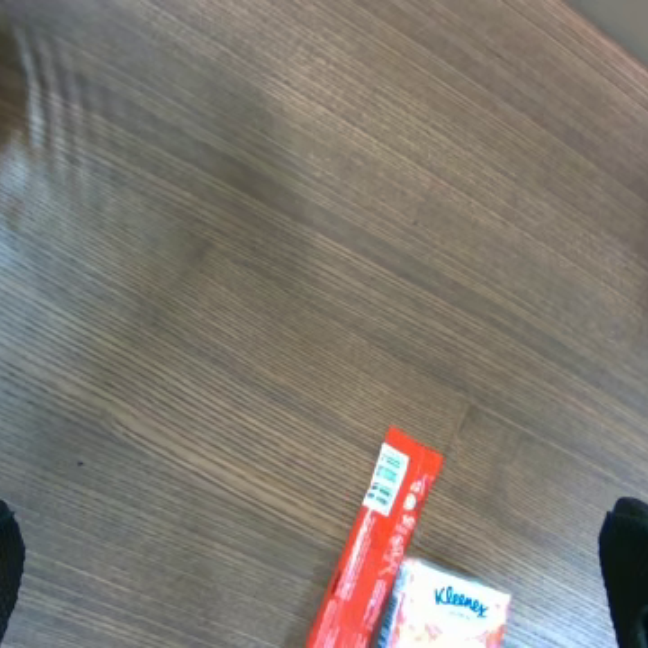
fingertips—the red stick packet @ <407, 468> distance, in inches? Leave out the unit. 8.5
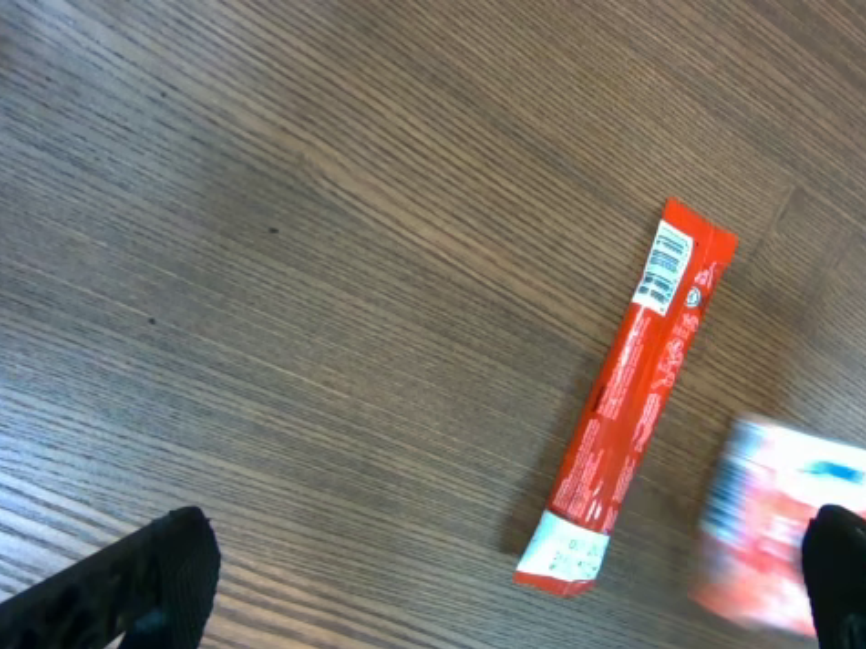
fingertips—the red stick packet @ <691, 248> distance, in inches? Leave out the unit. 6.4
